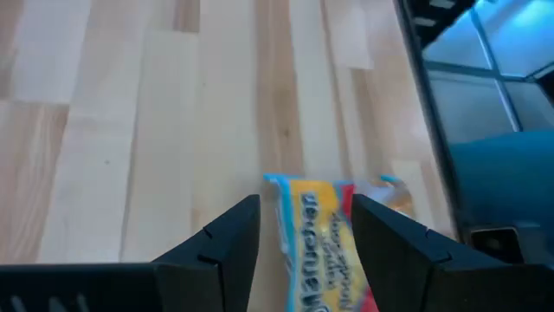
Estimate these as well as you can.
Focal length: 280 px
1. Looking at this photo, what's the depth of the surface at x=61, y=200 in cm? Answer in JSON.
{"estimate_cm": 18.0}
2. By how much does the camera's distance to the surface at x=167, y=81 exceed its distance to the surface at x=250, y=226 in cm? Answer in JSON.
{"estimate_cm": 14.4}
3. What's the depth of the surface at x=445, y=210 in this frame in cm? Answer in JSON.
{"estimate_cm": 26.1}
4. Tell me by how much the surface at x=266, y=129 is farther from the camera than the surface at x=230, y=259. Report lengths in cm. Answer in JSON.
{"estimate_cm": 17.3}
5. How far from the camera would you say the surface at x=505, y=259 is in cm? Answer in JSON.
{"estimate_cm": 21.4}
